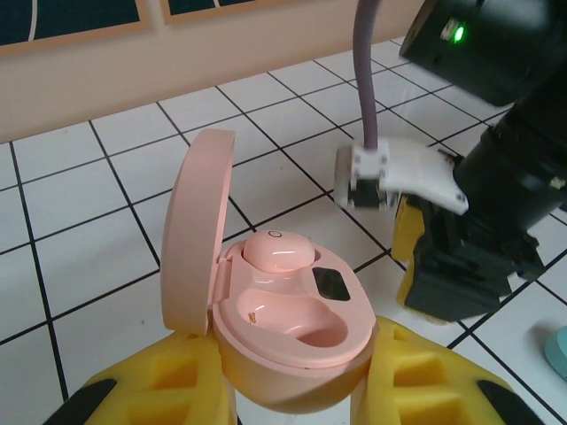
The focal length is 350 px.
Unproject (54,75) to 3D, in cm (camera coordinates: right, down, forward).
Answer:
(-29.6, -18.1, 45.1)

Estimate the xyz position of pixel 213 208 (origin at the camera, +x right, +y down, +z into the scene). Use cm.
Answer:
(-1.3, -0.1, 6.7)

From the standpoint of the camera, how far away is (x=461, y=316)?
23.2cm

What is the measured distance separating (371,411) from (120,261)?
1.088ft

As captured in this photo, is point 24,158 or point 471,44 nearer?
point 471,44

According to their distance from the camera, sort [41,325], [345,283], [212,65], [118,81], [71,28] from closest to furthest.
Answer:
[345,283] → [41,325] → [71,28] → [118,81] → [212,65]

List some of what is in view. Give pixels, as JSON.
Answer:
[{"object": "pink charging case", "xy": [292, 329]}]

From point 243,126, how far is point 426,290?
0.360m

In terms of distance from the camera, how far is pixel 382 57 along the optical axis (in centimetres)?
67.3

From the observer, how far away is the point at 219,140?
0.081m

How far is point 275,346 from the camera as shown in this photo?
2.72 inches

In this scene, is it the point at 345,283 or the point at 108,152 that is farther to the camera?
the point at 108,152

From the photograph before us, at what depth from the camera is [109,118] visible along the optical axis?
0.505 meters

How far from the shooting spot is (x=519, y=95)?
0.540ft

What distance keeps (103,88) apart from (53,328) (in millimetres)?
346

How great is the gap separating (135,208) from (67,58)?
23.3 centimetres

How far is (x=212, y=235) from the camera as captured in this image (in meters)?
0.066

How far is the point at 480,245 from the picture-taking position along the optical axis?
0.627 ft
